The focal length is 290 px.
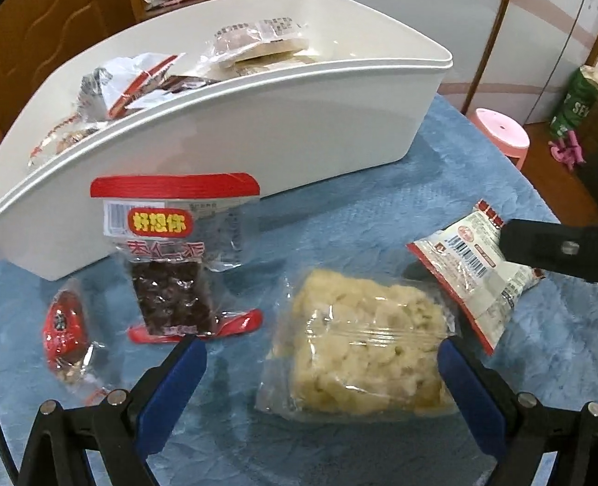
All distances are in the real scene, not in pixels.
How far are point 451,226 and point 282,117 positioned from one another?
0.347 ft

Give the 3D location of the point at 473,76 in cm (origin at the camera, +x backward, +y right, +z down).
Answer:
(-82.9, 67.2, -67.5)

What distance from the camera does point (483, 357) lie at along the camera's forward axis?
0.395 feet

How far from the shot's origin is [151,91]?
0.17m

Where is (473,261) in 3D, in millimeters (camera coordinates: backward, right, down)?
(-128, 91, 9)

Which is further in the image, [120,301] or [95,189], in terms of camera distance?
[120,301]

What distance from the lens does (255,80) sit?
0.329 ft

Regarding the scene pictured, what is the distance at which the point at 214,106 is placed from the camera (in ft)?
0.34

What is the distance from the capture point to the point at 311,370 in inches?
3.98

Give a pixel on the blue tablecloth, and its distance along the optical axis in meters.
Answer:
(366, 231), 0.162 meters

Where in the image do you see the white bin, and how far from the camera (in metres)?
[246, 130], 0.121 metres

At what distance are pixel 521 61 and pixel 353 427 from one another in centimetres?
149.9

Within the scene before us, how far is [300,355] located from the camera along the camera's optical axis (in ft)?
0.34

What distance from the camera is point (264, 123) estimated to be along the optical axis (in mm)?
122

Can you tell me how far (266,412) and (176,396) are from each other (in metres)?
0.05

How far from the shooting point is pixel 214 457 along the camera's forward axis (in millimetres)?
104

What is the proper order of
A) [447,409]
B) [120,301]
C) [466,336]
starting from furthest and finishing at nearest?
[120,301]
[466,336]
[447,409]

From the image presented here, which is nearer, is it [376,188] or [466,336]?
[466,336]

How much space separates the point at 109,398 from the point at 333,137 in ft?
0.50
